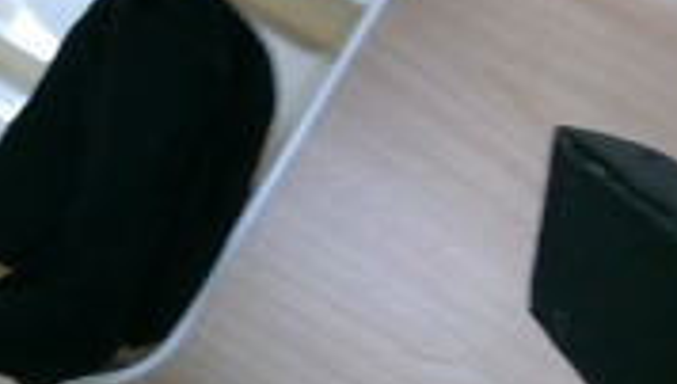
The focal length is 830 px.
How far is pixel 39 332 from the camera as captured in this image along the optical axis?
179 millimetres

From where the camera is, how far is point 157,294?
0.653ft

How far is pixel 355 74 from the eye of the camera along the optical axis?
289 mm

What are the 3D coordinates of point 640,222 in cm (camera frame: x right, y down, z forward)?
(2.8, 0.3, 8.5)

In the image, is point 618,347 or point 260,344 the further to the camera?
point 260,344

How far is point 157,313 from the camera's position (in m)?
0.200

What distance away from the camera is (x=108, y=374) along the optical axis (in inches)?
7.55

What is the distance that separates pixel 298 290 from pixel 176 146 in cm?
9.5

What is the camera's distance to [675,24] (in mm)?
311

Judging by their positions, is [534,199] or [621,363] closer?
[621,363]

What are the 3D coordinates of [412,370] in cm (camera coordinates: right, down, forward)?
(2.2, 5.7, 28.2)

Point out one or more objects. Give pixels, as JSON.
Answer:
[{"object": "sock", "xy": [138, 157]}]

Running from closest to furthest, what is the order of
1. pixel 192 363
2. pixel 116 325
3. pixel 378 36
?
1. pixel 116 325
2. pixel 192 363
3. pixel 378 36

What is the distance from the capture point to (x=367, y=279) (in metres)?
0.282

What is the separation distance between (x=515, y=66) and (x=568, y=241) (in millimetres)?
210

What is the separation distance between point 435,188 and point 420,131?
0.066ft

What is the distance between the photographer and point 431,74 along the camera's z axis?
0.294 m

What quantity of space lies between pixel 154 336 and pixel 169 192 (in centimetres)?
3.6
